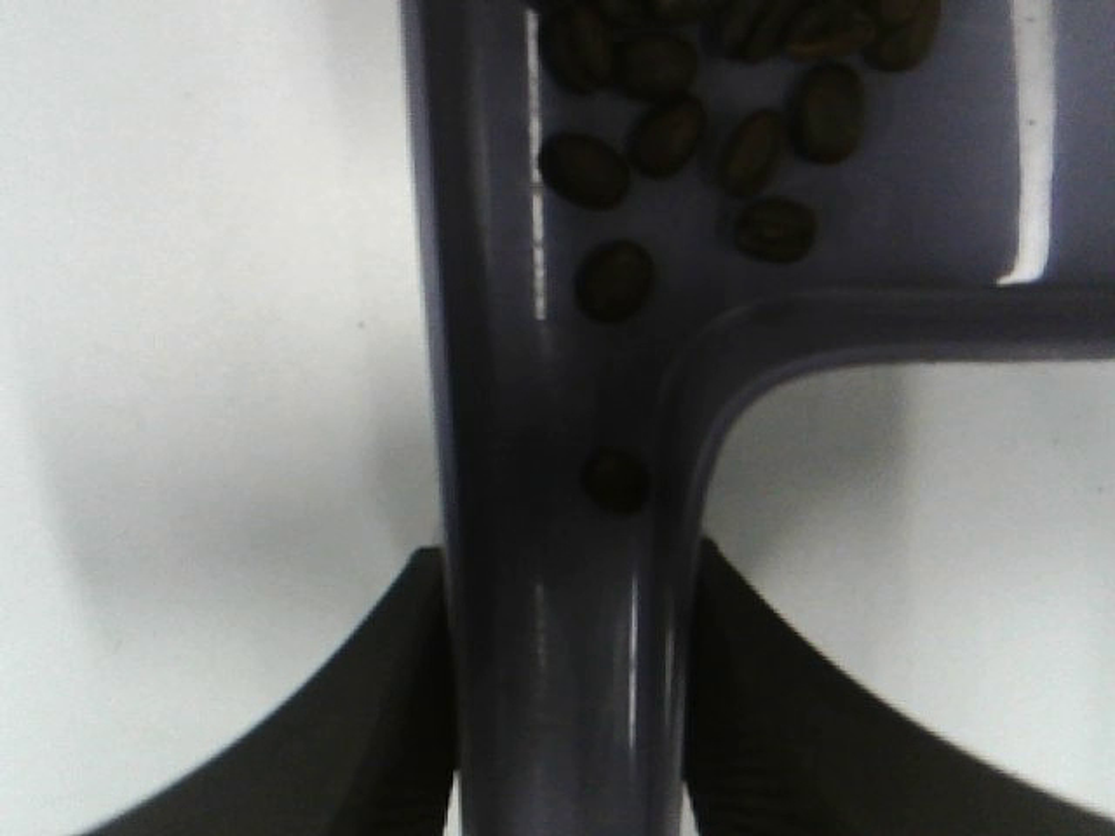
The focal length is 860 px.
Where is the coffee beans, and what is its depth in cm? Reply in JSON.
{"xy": [669, 129], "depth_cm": 11.6}
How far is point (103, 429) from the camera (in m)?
0.131
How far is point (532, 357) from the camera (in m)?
0.129
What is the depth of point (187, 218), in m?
0.120
